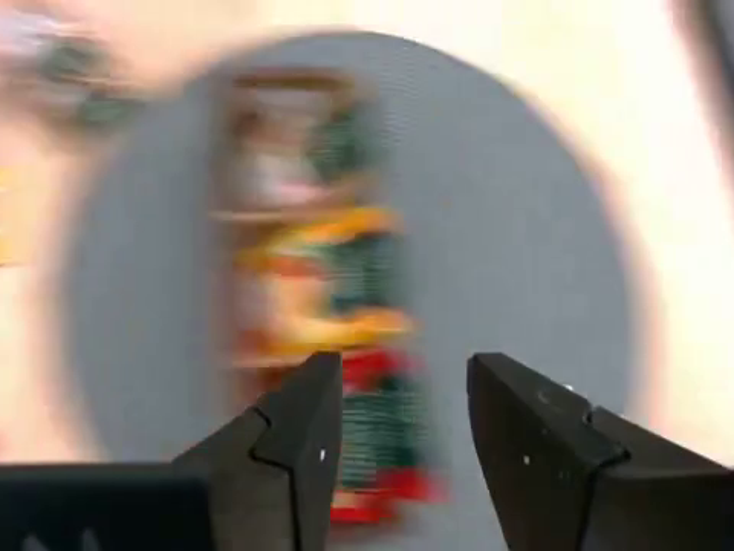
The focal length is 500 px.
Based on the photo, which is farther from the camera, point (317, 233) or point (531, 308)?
point (531, 308)

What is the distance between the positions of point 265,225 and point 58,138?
14.9cm

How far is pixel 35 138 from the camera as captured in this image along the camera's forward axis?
29.4 cm

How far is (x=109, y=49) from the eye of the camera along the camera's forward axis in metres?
0.319

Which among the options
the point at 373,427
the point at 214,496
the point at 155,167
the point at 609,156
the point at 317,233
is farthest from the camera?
the point at 609,156

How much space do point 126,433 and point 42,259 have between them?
0.110 m

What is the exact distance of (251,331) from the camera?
0.249 m

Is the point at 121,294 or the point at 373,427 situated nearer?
the point at 373,427

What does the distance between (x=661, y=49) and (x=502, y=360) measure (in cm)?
43.9

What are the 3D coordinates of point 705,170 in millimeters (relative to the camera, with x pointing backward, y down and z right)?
(-383, -81, 260)

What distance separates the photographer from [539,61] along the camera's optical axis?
1.266 feet

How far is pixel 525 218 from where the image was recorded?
33.8 cm

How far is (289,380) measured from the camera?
3.37 inches

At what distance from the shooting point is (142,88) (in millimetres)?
317

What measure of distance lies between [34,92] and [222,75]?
116 mm

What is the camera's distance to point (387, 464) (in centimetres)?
21.9

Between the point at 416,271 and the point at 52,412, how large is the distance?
217 millimetres

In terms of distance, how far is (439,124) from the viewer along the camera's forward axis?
350 millimetres

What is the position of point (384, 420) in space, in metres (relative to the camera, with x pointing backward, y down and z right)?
(-0.225, 0.066, 0.008)

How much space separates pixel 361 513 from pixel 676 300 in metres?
0.265

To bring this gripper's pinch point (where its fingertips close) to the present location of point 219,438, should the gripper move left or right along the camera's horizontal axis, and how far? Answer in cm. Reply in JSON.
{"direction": "left", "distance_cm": 2.8}

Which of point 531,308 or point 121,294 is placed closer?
point 121,294

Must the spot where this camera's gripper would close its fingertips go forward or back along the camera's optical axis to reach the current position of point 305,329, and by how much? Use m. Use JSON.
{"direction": "forward", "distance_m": 0.141}

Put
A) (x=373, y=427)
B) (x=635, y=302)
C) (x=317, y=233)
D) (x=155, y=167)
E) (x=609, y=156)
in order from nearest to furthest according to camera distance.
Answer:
(x=373, y=427)
(x=317, y=233)
(x=155, y=167)
(x=635, y=302)
(x=609, y=156)

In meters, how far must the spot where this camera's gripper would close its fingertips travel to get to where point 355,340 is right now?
0.136

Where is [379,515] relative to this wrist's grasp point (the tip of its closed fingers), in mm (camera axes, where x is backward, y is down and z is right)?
(-104, 85, -3)

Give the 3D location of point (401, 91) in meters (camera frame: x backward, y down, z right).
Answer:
(-0.353, -0.131, 0.024)
